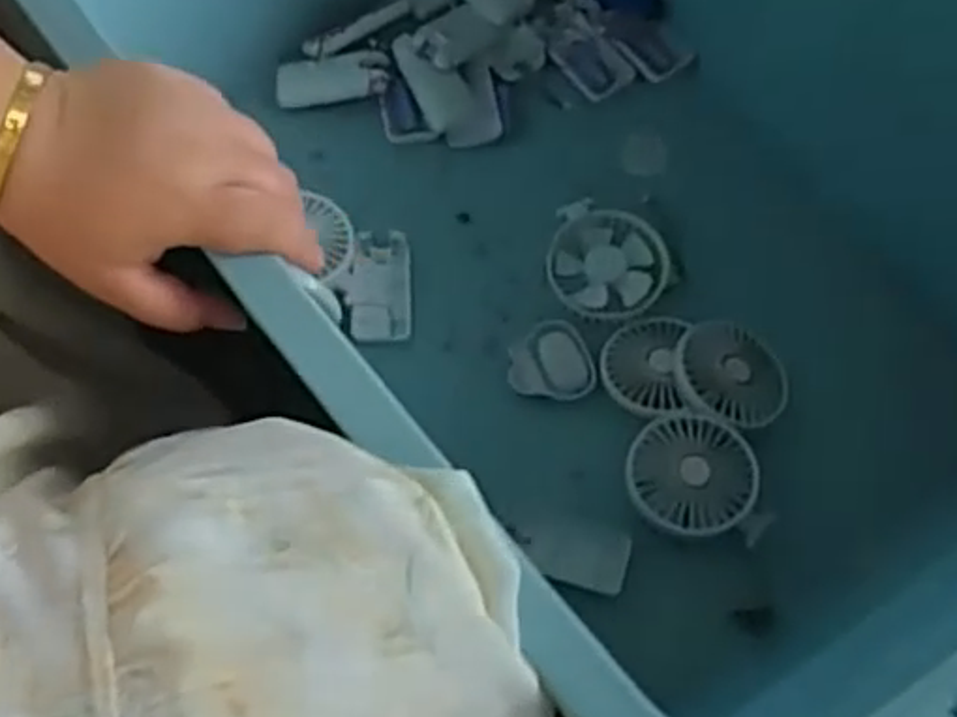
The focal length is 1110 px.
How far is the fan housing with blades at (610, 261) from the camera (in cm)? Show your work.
Opposite edges: (545, 262), (674, 262)
Actual span ≈ 10.0 cm
Span in the image = 674 − 545 = 129 px
Distance = focal length × actual span / span in the image = 1110 × 10.0 / 129 = 86.0 cm
